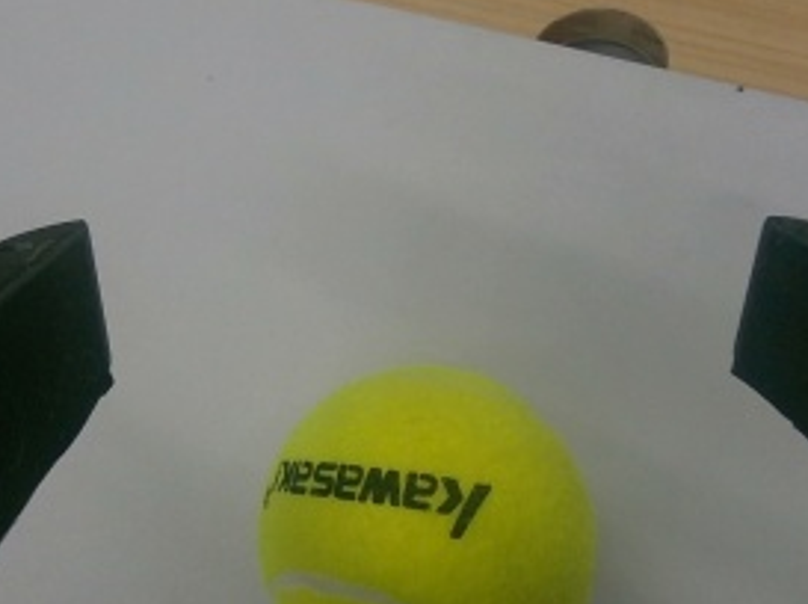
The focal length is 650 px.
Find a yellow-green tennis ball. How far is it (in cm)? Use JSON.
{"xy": [430, 516], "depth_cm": 10.4}
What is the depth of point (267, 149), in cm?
22.7
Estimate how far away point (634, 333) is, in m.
0.175
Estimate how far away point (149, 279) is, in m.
0.212
